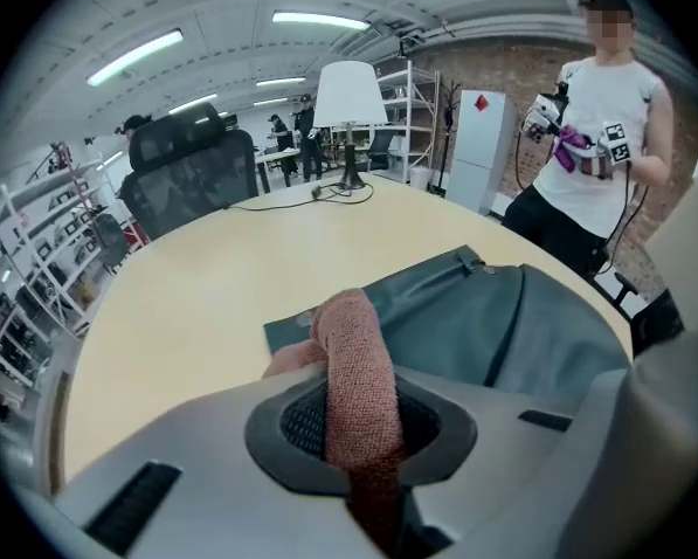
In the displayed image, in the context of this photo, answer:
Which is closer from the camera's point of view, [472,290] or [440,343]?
[440,343]

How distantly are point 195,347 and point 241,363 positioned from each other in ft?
0.251

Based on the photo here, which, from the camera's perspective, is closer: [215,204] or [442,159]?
[215,204]

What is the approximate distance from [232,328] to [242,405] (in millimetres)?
177

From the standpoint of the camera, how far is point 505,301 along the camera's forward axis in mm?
143

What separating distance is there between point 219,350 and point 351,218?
1.121 feet

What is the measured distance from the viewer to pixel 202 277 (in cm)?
26.9

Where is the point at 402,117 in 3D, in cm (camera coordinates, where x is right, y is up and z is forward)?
(85.5, 263.2, 218.2)

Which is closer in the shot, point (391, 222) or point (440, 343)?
point (440, 343)

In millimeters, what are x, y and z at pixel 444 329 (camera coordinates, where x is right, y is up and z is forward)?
(88, -46, 147)

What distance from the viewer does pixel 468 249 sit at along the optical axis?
248 mm

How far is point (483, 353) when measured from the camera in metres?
0.115

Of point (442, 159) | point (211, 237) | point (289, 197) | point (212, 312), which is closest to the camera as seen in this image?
point (212, 312)

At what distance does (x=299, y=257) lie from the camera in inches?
11.30

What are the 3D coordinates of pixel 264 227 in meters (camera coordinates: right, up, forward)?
(-0.197, 0.121, 0.383)

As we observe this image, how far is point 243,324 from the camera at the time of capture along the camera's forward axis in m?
0.199

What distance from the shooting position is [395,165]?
276.3 centimetres

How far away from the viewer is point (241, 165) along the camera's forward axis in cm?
54.8

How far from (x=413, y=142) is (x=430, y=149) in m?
0.362

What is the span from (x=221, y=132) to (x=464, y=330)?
86.1 centimetres

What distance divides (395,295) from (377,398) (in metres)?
0.142

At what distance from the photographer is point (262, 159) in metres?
1.929

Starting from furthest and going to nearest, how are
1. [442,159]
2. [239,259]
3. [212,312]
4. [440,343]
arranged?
[442,159] → [239,259] → [212,312] → [440,343]
